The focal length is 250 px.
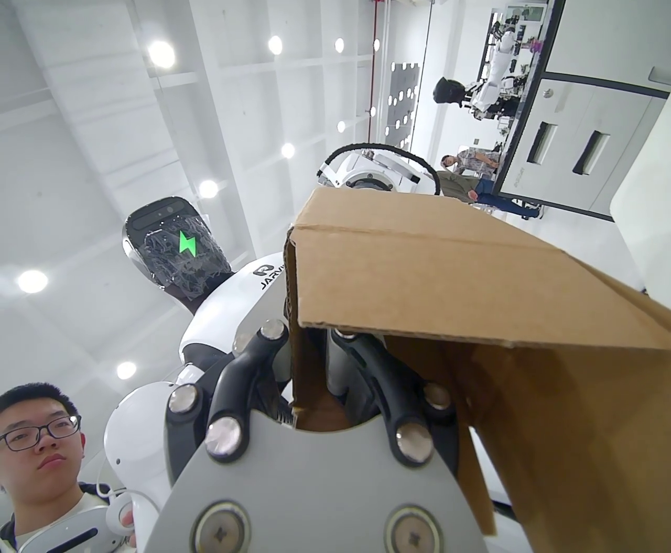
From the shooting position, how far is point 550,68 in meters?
0.583

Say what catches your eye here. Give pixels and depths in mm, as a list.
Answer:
- carton (445, 273): 82 mm

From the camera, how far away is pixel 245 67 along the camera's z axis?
3988 mm

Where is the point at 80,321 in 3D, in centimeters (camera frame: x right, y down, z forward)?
(-350.4, 75.4, 343.7)

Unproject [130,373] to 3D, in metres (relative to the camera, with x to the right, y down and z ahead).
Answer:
(-3.178, 1.705, 3.985)

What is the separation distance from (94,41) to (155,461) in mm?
5030

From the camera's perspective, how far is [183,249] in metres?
0.495

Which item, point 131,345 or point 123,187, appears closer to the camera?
point 123,187

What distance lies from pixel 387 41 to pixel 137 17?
16.562 feet

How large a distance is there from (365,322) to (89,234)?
4659 mm

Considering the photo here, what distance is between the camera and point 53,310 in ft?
10.465

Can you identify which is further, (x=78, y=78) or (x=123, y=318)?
(x=123, y=318)

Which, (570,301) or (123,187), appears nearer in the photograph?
(570,301)

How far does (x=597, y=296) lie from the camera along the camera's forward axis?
0.075 meters

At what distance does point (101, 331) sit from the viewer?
11.992ft

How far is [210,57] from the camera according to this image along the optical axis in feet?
12.021

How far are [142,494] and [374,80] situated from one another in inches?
303.35

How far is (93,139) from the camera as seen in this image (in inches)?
125.23
